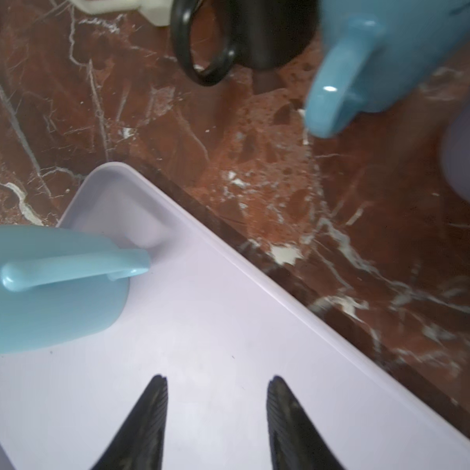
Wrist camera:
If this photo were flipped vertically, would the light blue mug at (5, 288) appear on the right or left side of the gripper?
left
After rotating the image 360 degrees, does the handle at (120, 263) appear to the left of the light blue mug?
no
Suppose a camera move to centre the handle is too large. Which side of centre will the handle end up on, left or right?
right
